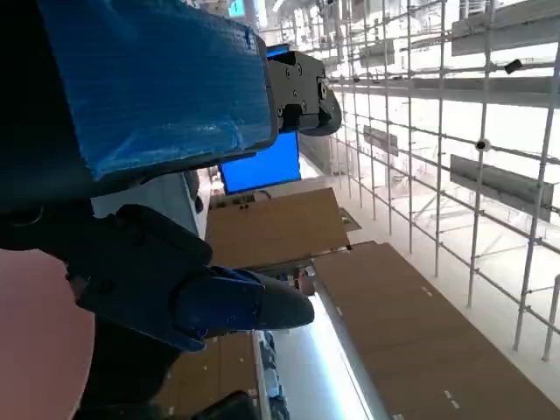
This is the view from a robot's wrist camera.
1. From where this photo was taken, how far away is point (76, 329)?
Roughly 11.9 inches.
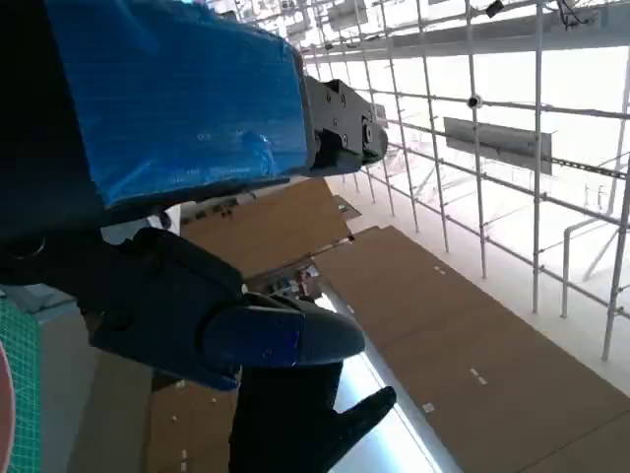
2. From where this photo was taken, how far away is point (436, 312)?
Roughly 99.9 inches.
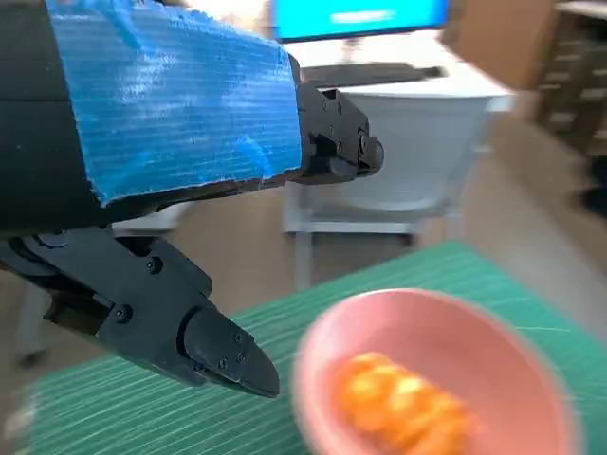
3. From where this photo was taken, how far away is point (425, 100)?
Roughly 35.2 inches.
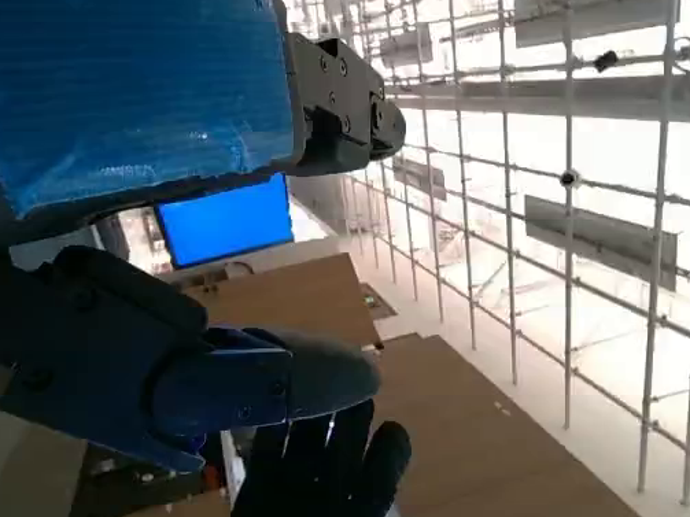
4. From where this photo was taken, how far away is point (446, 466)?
Roughly 97.4 inches.
